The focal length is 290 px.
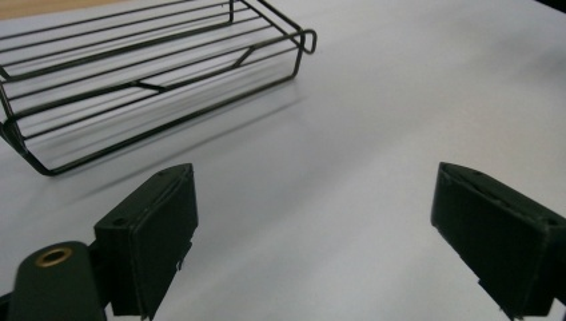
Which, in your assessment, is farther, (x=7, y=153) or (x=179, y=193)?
(x=7, y=153)

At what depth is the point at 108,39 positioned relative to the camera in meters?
0.268

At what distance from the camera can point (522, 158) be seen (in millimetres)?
236

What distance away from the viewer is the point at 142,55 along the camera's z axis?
26.1 centimetres

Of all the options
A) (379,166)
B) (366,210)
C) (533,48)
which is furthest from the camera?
(533,48)

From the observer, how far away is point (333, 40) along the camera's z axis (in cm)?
31.6

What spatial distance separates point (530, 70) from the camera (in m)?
0.326

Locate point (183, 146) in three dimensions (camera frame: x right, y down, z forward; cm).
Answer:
(-7.0, -1.0, 20.4)

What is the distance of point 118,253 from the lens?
61 mm

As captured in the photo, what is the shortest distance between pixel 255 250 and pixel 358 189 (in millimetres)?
82

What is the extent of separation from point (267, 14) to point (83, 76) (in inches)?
8.01

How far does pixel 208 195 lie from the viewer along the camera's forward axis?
0.598 feet

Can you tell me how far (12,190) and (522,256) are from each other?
0.777 ft

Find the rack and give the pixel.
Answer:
(152, 76)

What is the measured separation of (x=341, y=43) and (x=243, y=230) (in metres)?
0.237

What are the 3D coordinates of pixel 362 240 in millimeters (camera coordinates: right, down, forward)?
(48, 48, 175)

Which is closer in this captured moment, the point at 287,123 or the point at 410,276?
the point at 410,276

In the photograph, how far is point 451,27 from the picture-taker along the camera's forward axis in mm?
373
